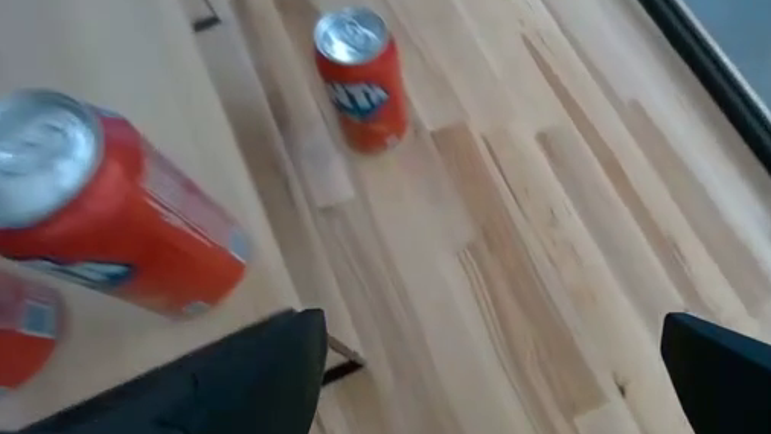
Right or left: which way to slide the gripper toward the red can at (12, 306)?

left

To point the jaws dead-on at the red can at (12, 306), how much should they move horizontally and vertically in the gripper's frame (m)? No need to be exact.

left: 0.23 m, then down: 0.06 m

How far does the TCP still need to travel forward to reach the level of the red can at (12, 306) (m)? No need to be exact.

0.12 m

